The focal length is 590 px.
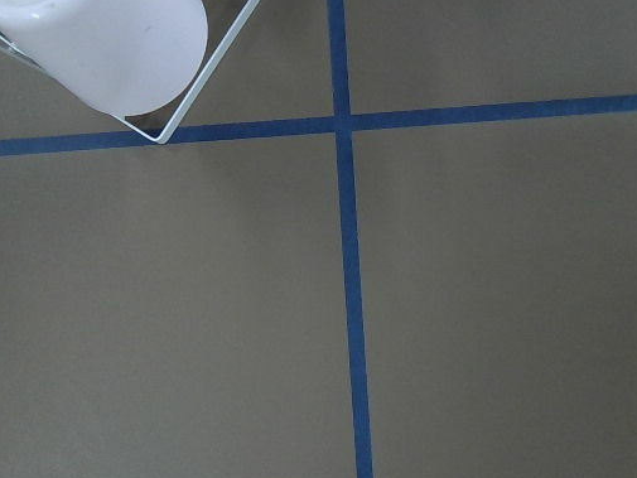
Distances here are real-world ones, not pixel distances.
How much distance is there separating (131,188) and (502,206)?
0.227 metres

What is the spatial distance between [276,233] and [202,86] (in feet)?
0.331

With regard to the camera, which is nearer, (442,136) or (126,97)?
(126,97)

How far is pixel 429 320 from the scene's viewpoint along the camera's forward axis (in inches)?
14.19

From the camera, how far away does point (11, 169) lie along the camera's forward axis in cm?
36.0

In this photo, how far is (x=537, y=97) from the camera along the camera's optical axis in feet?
1.163

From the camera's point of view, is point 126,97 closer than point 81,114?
Yes

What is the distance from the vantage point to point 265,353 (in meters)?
0.362

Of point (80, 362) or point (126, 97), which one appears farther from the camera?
point (80, 362)

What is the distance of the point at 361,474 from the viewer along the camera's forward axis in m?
0.364

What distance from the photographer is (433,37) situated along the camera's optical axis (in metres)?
0.354

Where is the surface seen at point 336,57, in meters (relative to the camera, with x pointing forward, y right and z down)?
(0.355, 0.011, -0.110)

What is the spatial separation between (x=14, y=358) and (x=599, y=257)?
1.200 ft

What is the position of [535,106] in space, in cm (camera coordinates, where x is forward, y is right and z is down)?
(35.5, 13.0, -7.9)

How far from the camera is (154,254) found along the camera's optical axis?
0.361 meters

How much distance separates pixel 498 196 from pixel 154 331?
22.6cm

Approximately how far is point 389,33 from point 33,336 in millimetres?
289

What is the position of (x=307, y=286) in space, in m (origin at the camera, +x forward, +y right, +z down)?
(0.361, -0.007, 0.029)

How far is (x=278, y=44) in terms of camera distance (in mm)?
355

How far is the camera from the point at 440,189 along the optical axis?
1.172 ft

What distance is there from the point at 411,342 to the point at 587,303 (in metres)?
0.108
